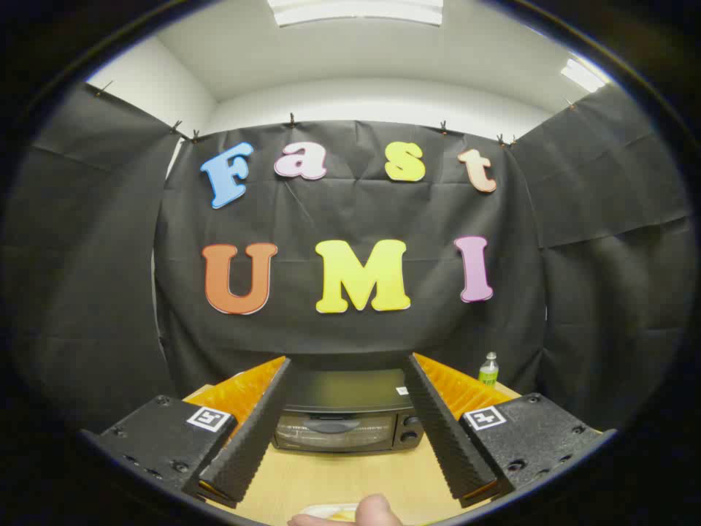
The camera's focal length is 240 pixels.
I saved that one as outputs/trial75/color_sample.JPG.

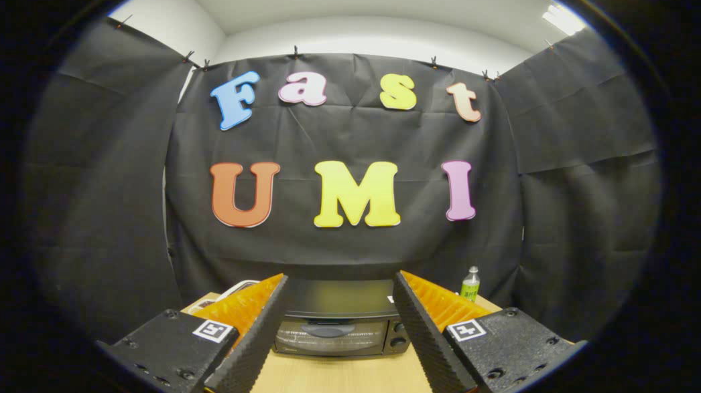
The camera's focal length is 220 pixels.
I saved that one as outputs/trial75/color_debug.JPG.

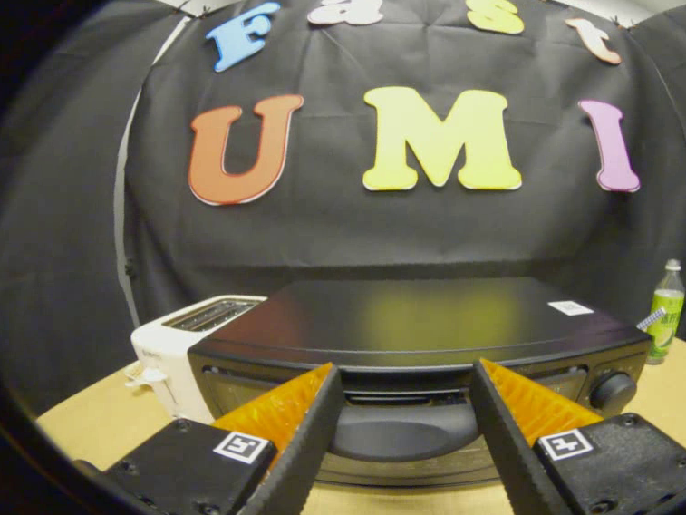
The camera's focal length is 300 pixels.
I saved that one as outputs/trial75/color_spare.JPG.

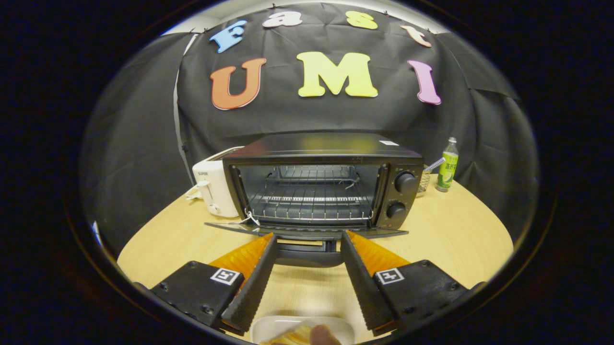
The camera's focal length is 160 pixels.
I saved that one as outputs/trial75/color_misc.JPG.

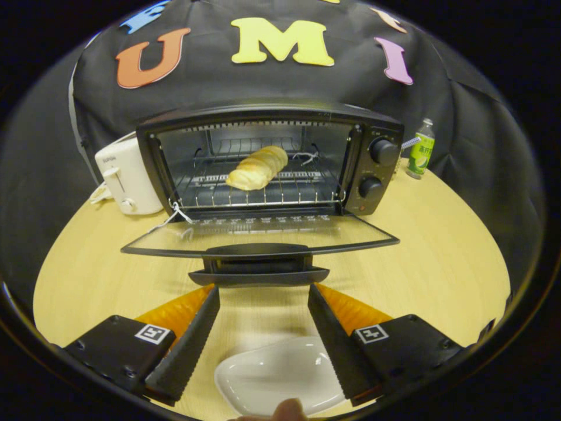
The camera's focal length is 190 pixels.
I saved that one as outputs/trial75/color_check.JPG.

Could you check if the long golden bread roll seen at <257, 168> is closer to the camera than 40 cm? Yes.
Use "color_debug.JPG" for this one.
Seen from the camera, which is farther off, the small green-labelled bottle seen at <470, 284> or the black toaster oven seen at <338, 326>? The small green-labelled bottle.
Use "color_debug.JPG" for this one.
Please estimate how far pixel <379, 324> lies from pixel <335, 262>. Around 43.9 cm.
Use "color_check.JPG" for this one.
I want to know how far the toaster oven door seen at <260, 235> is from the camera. Around 27.4 cm.
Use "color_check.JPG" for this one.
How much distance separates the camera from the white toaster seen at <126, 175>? Around 23.3 cm.
